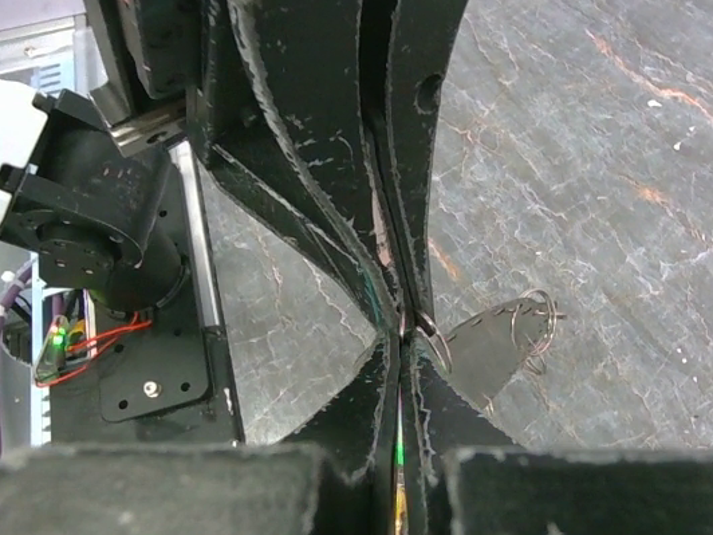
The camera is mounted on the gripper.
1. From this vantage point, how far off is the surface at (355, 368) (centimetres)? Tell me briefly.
Along the camera's viewing axis, the surface at (355, 368) is 38.7 centimetres out.
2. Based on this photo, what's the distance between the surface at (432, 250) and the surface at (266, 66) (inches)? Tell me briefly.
The straight-line distance between the surface at (432, 250) and the surface at (266, 66) is 13.4 inches.
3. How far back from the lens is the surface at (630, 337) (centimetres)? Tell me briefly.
The camera sees the surface at (630, 337) at a depth of 37.7 centimetres.
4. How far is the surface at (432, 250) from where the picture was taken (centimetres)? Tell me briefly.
From the lens, the surface at (432, 250) is about 42.4 centimetres away.
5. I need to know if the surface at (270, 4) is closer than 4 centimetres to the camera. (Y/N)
N
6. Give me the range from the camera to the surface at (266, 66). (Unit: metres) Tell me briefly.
From the lens, the surface at (266, 66) is about 0.092 metres away.
